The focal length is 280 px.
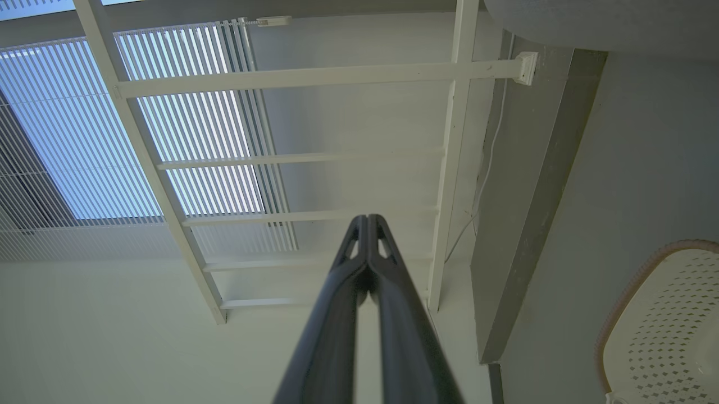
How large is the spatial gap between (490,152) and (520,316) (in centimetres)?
54.1

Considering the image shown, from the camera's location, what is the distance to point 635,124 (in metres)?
0.469

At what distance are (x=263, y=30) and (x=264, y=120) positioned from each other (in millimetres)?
280

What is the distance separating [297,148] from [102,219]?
997 mm

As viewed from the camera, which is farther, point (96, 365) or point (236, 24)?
point (96, 365)

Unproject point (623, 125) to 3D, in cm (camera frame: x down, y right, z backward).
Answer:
(-14.1, 49.2, -49.3)

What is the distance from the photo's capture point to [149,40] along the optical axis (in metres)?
0.803

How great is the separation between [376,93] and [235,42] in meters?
0.460

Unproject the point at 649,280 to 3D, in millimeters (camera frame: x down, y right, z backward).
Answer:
(104, 379, -341)

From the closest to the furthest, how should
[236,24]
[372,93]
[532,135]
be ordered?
1. [532,135]
2. [236,24]
3. [372,93]

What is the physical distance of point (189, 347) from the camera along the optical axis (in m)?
1.068

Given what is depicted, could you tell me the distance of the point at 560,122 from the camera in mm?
578

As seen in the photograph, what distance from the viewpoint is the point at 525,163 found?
698 mm

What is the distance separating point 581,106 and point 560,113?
42 millimetres

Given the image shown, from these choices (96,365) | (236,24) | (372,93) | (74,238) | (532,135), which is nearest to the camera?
(532,135)

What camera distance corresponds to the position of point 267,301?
3.544ft

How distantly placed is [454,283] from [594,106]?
779 mm

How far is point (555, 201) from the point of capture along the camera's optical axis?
674 mm

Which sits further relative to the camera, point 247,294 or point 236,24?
point 247,294

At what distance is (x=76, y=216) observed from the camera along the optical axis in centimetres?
119.9

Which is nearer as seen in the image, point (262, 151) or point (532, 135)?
point (532, 135)

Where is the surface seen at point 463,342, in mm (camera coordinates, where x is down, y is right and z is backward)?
(554, 406, -1063)

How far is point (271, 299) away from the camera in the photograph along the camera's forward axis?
1087 mm
